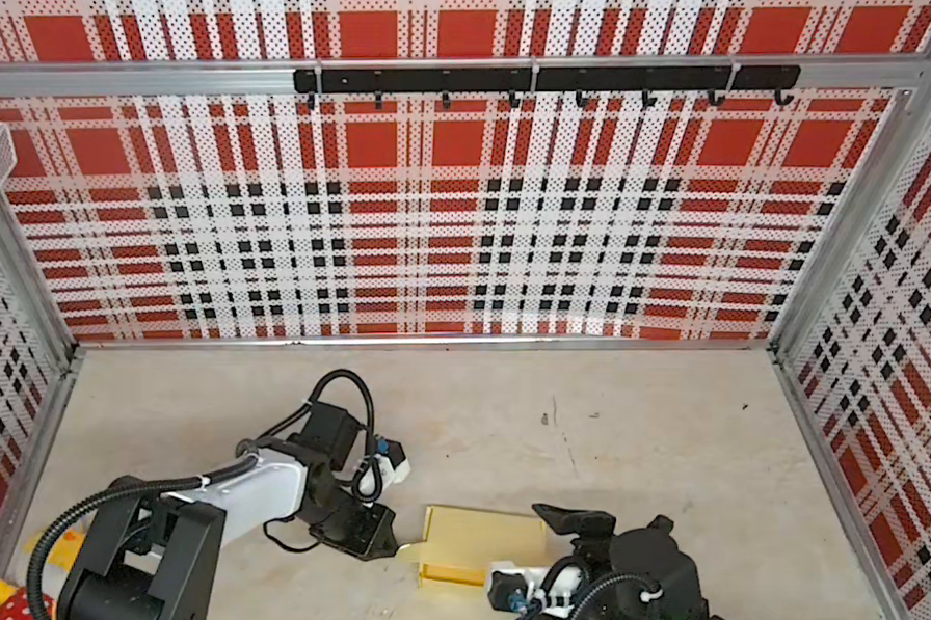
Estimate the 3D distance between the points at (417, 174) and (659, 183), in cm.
33.9
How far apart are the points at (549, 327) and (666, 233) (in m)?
0.242
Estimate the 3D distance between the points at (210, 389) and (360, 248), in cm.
32.5
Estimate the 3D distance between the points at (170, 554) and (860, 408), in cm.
99.5
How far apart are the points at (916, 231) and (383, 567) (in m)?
0.801
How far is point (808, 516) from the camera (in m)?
1.036
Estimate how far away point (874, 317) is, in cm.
105.6
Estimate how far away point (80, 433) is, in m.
1.136
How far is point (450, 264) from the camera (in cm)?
118.0
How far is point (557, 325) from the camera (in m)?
1.272
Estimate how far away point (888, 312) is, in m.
1.020
